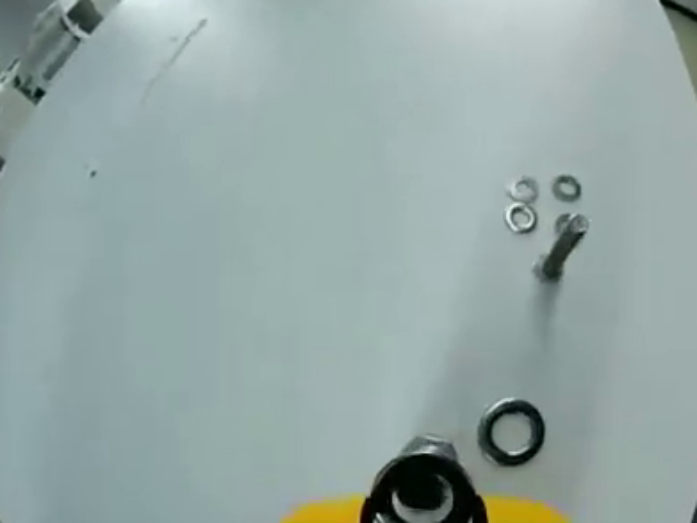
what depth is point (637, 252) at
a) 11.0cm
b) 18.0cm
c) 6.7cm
b
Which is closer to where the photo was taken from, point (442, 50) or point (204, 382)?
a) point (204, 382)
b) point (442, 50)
a
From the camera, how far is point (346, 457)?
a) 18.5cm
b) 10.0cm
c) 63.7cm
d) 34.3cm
a
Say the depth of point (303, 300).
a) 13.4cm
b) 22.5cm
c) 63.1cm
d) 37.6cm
b
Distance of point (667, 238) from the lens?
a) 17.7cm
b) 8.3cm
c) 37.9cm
a
